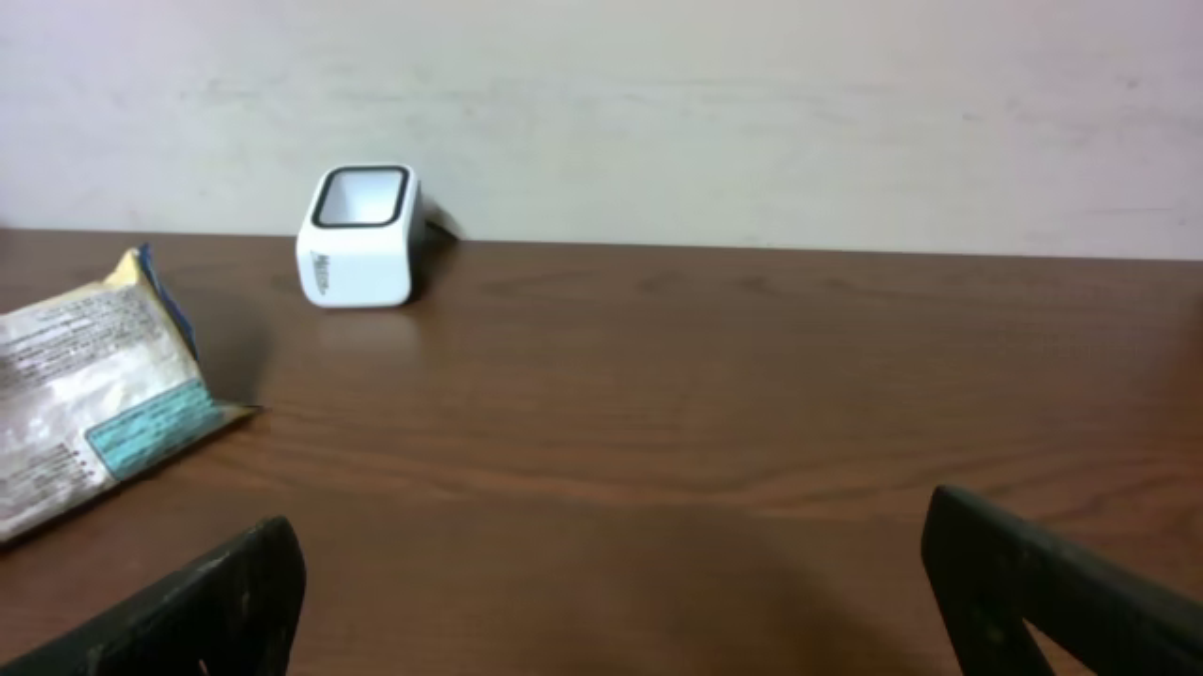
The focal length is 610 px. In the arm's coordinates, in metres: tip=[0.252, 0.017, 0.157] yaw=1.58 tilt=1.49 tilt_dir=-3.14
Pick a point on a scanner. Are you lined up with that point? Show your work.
Scanner: pixel (358, 235)
Going straight down, the gripper lands: below the image
Gap right in the image ~ -0.185 m
Gap up in the image ~ 0.384 m
Image right, in the arm's axes = (cos(yaw), sin(yaw)) = (cos(1.58), sin(1.58)) = (-0.009, 1.000)
Image up, in the arm's axes = (-sin(yaw), cos(yaw)) = (-1.000, -0.009)
Move = gap right * image right + gap up * image up = -0.185 * (-0.009, 1.000) + 0.384 * (-1.000, -0.009) = (-0.382, -0.188) m
Goal = tip + move = (0.252, 0.017) + (-0.382, -0.188) = (-0.130, -0.171) m
Length of the move = sqrt((-0.382)**2 + (-0.188)**2) = 0.426 m
Lined up (within 0.02 m)? 0.426 >= 0.02, so no
